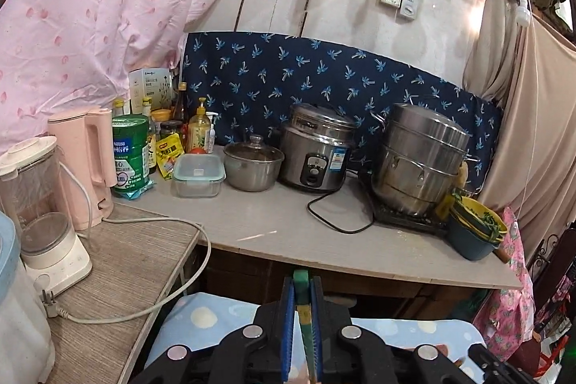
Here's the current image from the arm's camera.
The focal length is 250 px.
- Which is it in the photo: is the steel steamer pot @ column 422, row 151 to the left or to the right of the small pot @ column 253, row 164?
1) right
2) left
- 1
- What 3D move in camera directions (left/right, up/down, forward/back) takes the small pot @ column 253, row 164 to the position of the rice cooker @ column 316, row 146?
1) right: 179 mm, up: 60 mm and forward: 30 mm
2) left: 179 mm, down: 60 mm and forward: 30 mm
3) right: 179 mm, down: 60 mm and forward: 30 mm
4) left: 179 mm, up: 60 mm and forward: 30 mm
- 1
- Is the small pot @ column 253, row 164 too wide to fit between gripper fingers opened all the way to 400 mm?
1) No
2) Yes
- 1
